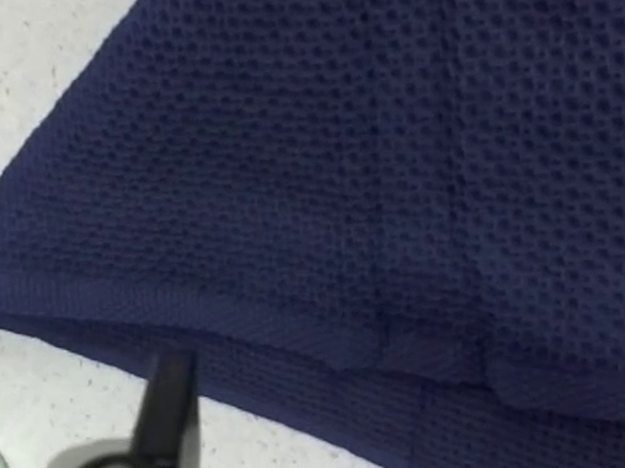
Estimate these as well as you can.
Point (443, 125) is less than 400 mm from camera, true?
yes
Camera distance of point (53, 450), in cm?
~39.5 cm
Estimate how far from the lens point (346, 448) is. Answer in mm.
~314 mm
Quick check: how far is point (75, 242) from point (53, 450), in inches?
~5.0 in
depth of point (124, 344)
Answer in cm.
~34.2 cm
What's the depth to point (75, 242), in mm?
~315 mm
